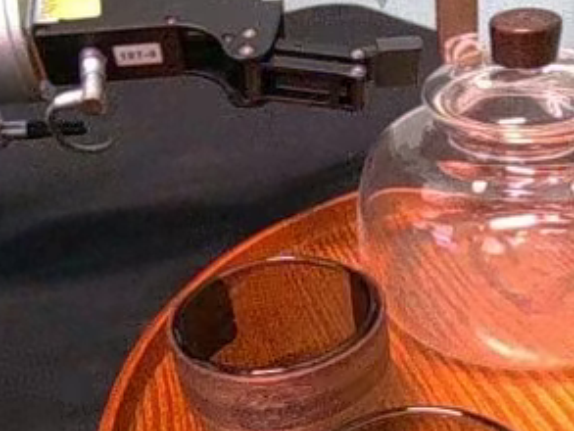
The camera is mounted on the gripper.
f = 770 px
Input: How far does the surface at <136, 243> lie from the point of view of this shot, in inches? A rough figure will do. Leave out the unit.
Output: 17
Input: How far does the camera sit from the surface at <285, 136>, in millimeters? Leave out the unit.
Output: 547
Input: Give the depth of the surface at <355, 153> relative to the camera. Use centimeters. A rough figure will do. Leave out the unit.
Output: 50
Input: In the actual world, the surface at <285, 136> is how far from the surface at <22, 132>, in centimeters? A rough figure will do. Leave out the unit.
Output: 21
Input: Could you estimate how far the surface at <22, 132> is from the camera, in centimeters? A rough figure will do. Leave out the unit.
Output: 37
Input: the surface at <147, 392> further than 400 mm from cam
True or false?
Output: false
